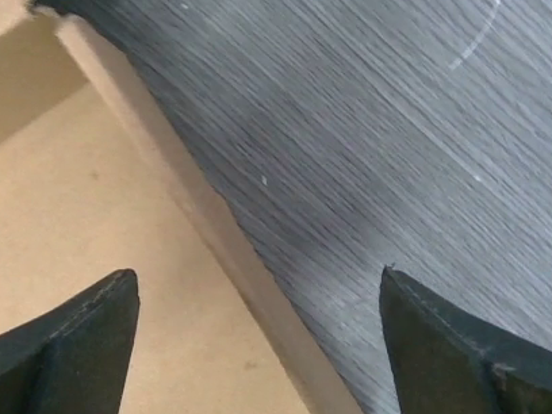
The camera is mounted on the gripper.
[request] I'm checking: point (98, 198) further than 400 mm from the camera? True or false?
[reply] false
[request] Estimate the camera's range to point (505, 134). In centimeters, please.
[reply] 19.8 cm
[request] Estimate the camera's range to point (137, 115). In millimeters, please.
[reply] 135 mm
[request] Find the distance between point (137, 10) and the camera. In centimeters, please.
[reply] 18.9 cm
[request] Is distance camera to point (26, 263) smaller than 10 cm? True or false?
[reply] false
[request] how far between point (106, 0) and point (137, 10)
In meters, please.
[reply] 0.012 m
